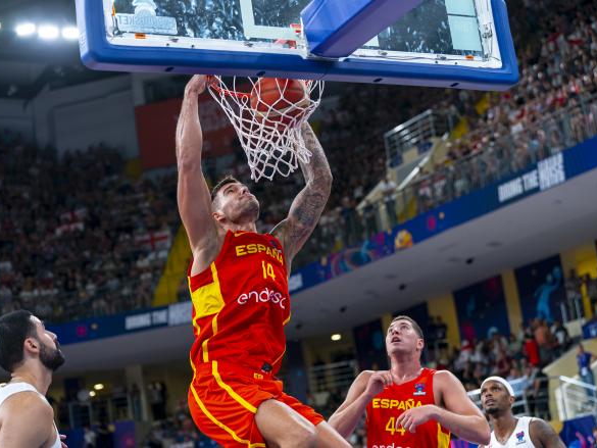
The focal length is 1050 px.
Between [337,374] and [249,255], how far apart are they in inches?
936

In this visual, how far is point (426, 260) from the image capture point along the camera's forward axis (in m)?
22.4

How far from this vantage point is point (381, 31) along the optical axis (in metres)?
5.42

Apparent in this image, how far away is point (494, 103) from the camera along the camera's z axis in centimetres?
2301

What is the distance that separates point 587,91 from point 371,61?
12.4 m

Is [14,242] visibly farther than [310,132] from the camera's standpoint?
Yes

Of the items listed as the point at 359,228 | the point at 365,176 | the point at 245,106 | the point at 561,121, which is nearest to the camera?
the point at 245,106

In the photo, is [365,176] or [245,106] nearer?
[245,106]

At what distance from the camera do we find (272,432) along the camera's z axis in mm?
5031

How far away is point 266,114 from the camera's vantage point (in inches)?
241

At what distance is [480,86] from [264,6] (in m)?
1.31

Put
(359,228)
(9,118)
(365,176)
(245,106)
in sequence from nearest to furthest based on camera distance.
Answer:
1. (245,106)
2. (359,228)
3. (365,176)
4. (9,118)

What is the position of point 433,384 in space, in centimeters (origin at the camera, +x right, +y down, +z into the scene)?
(86, 102, 669)

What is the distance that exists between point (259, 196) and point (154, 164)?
526cm

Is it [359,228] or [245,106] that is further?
[359,228]

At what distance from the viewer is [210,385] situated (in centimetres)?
533

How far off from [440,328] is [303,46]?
805 inches

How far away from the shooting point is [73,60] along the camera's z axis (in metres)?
32.1

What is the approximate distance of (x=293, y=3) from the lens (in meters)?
5.65

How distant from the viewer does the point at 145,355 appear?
28.9 metres

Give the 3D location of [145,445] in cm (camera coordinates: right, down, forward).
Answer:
(-383, 554, 2620)

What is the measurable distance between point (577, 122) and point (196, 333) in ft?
41.5

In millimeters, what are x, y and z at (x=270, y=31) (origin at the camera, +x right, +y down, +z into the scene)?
(-144, -1007, 5468)
